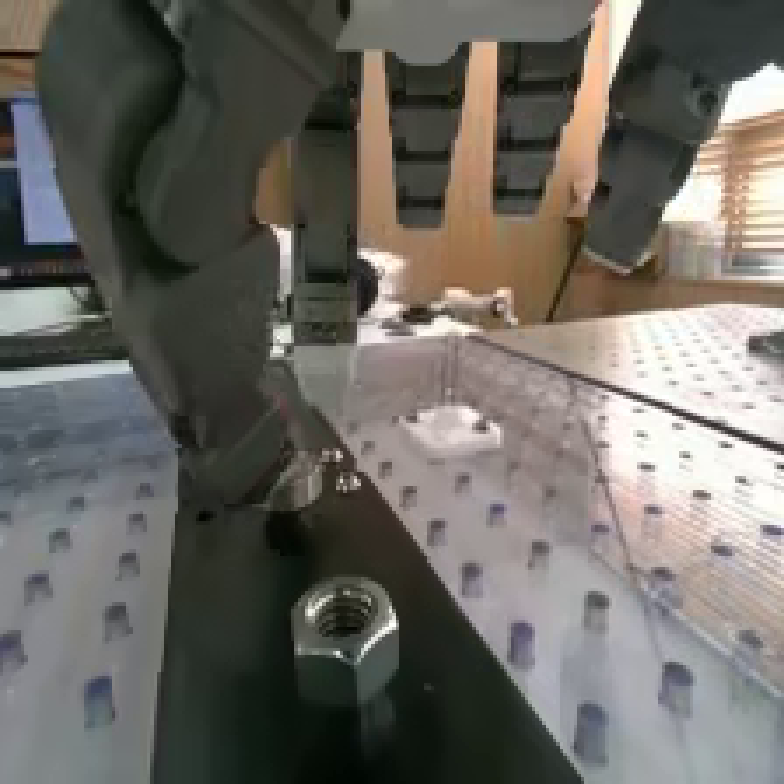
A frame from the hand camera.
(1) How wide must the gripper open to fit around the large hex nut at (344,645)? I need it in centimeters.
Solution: 1.8cm
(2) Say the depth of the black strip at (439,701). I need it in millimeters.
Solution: 93mm
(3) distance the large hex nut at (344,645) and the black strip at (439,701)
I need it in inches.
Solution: 1.0in
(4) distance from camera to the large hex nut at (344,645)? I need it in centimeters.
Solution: 7.9cm
